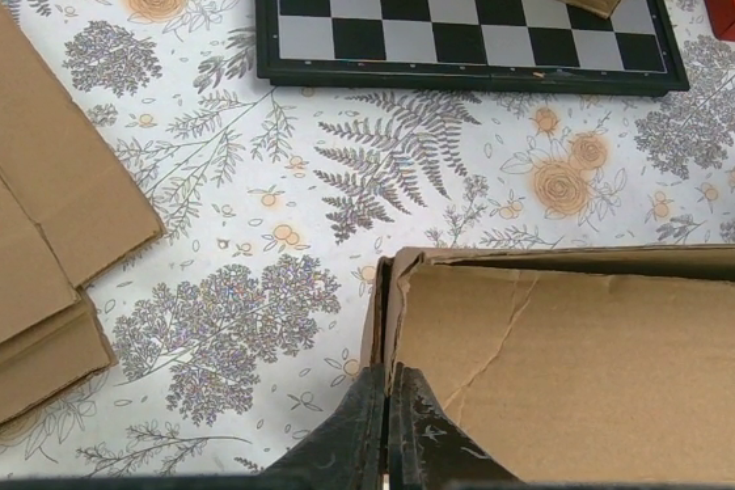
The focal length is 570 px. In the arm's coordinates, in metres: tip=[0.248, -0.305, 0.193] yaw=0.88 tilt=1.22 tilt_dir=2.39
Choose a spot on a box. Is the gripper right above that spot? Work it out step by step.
Box: pixel (722, 366)
Going straight down, the gripper lands at: (343, 450)
Gap right in the image ≈ 0.100 m
Gap up in the image ≈ 0.008 m
Image right, in the arm's axes = (cos(yaw), sin(yaw)) = (cos(0.88), sin(0.88)) = (0.637, 0.771)
Image up, in the arm's axes = (-sin(yaw), cos(yaw)) = (-0.771, 0.637)
Move = gap right * image right + gap up * image up = 0.100 * (0.637, 0.771) + 0.008 * (-0.771, 0.637) = (0.058, 0.082) m
Goal = tip + move = (0.248, -0.305) + (0.058, 0.082) = (0.306, -0.223) m
Length of the move = sqrt(0.058^2 + 0.082^2) = 0.100 m
Lined up (within 0.02 m)? 0.100 >= 0.02, so no
